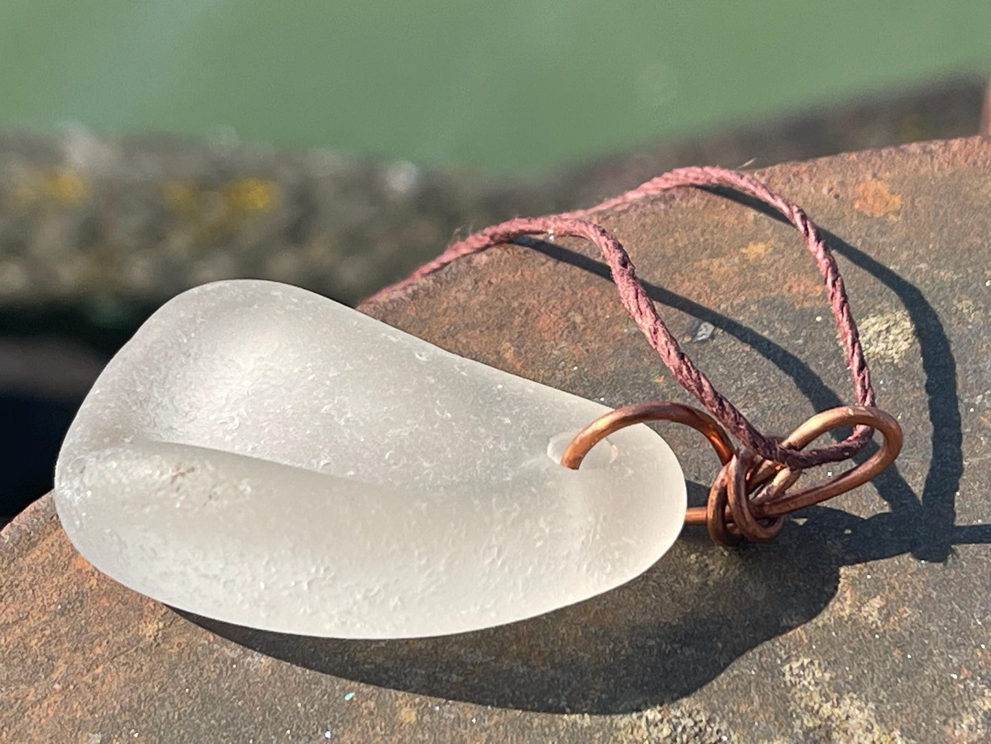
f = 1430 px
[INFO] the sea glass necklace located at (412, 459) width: 0.020 m.
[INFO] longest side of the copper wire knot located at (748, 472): 0.018 m.
